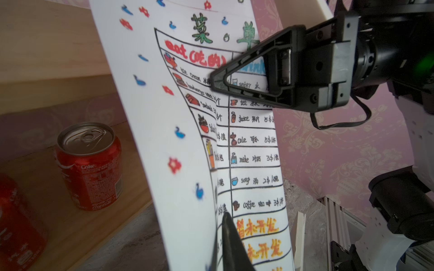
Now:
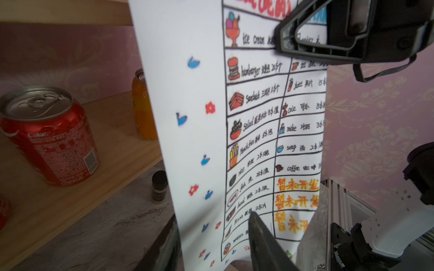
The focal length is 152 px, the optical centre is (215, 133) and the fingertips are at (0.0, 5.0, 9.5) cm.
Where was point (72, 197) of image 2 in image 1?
[100, 220]
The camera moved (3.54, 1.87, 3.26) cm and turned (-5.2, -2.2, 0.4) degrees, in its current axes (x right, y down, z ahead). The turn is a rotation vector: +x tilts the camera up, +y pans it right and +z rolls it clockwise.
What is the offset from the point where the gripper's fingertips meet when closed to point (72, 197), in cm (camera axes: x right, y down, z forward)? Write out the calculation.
Same point in image 1: (100, 220)
Lens distortion: small
Without the rotation = (100, 220) rotated by (5.2, 2.2, -0.4) degrees = (114, 201)
Shift in x = 114 - 72 = 42 px
Pixels from centre = 114 - 215 = -101 px
Depth = (focal length × move right - pixels from centre × move ahead) / shift = (152 × 3.54 - (-101) × 3.26) / 42 = (538.08 - (-329.26)) / 42 = 867.34 / 42 = 20.7 cm
Right of the camera ≈ -19.5 cm
Down from the camera ≈ 8.2 cm
From the fingertips = (right, down, depth) - fingertips = (-19.5, 8.2, 20.7) - (0.0, 5.0, 9.5) = (-19.5, 3.2, 11.2) cm
Between the fingers? no
